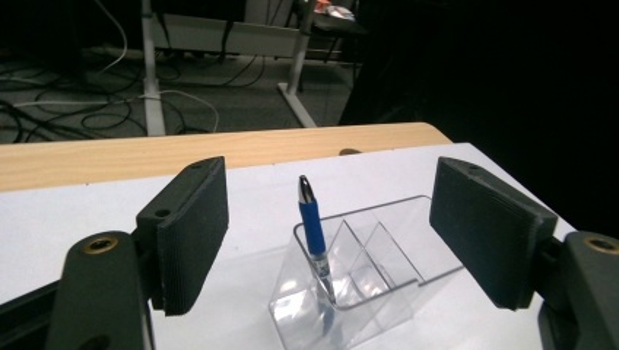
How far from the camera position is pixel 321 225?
214 mm

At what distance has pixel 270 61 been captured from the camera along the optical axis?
215.2cm

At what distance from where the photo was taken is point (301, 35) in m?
1.590

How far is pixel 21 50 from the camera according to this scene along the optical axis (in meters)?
1.306

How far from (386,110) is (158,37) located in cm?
106.4

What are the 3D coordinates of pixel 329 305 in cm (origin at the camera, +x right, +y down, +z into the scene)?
(1.1, 7.2, 17.5)

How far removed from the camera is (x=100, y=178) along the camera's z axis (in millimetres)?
338

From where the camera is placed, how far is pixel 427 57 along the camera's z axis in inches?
50.47

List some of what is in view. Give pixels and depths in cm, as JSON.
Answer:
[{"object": "pen", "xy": [313, 223], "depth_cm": 19.4}]

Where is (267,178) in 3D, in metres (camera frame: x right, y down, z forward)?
(-0.050, 0.004, 0.378)

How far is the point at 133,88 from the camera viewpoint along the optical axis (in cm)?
154.1

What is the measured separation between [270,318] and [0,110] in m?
1.554

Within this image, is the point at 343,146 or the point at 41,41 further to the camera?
the point at 41,41

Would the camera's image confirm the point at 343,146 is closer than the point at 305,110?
Yes

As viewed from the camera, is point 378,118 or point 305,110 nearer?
point 378,118

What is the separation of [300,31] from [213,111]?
0.589 meters

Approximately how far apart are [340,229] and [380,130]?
0.382m

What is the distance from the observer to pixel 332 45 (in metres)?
2.217
